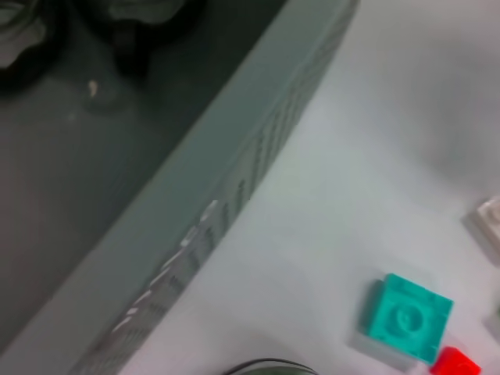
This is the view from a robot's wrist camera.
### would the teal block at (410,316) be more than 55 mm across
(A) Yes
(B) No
B

